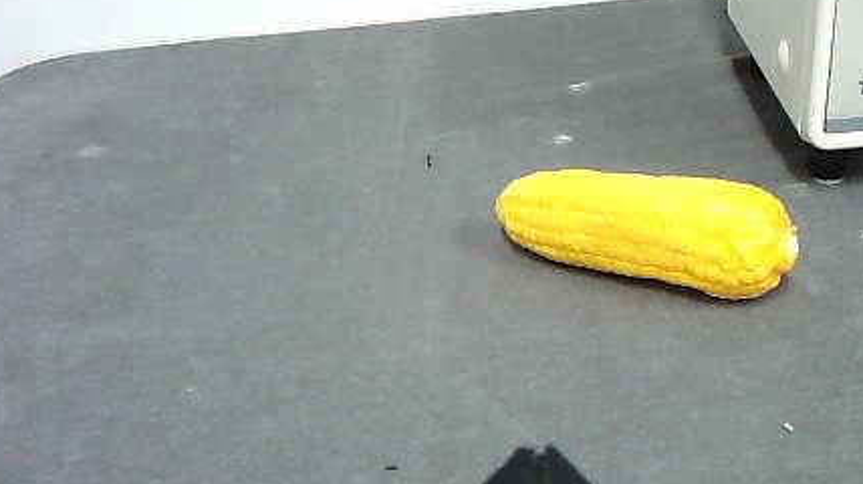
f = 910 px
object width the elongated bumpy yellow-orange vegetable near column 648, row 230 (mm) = 42
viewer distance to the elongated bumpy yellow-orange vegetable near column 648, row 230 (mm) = 360
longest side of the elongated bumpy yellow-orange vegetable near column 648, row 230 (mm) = 132
